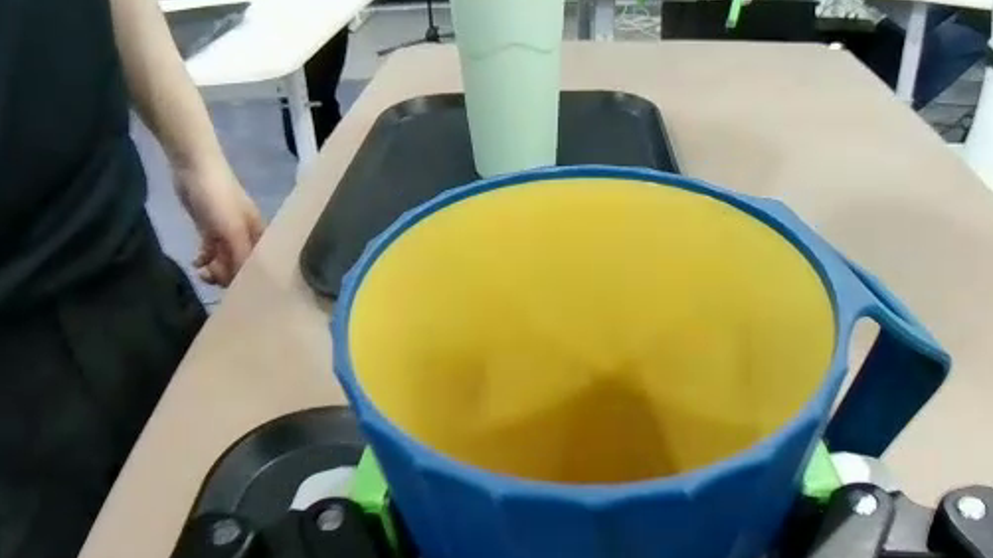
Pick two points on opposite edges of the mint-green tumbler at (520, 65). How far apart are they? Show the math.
Actual size ≈ 7.0 cm
Endpoints: (464, 73), (558, 60)
Size in the image = sqrt((558 - 464)^2 + (73 - 60)^2) = 95 px
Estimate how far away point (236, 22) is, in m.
1.042
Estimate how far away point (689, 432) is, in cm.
14.5
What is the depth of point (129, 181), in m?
0.384
